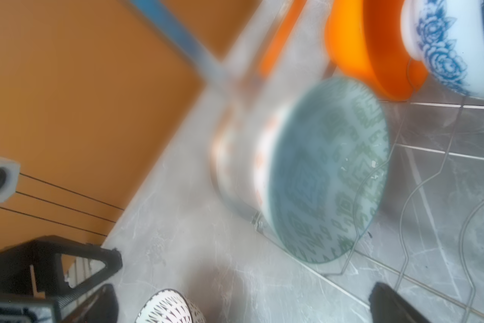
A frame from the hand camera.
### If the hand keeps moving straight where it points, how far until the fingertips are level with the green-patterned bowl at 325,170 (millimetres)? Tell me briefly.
Looks like 131 mm.

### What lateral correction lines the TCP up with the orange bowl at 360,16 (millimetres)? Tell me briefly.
It's 78 mm to the right.

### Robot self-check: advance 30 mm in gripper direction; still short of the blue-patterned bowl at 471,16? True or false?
True.

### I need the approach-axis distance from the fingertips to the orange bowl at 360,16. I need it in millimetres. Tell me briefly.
Close to 120 mm.

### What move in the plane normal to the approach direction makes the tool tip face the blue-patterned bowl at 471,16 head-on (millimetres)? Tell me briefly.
That's 113 mm to the right and 86 mm up.

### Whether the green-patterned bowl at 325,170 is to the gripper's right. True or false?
True.

